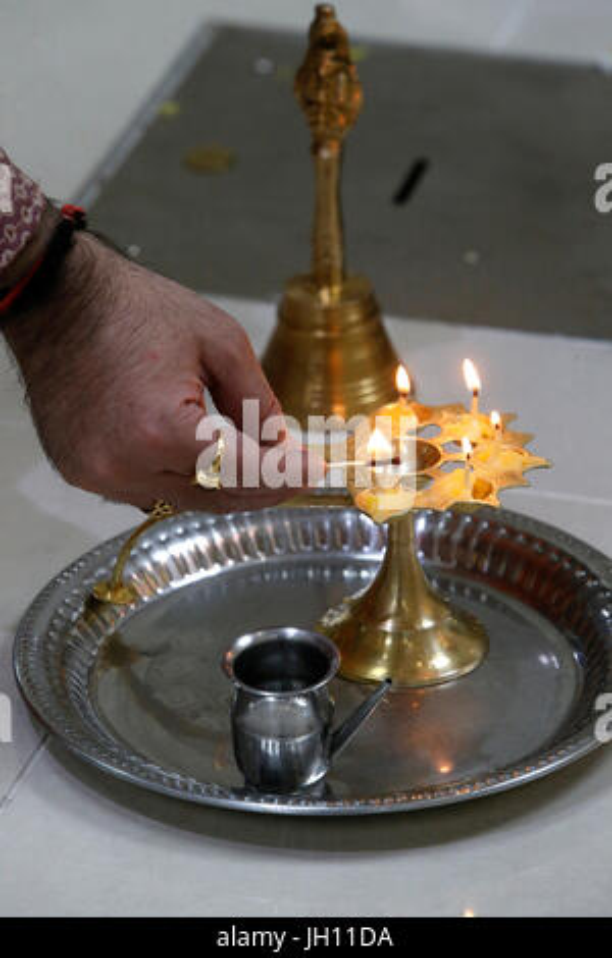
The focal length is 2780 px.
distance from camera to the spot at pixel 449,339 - 1361 millimetres
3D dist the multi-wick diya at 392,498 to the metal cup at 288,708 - 89 millimetres
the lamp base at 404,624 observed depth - 1059 millimetres
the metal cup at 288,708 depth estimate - 975 millimetres
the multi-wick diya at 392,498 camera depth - 1008 millimetres
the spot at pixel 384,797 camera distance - 963 millimetres
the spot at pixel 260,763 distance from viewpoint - 985 millimetres
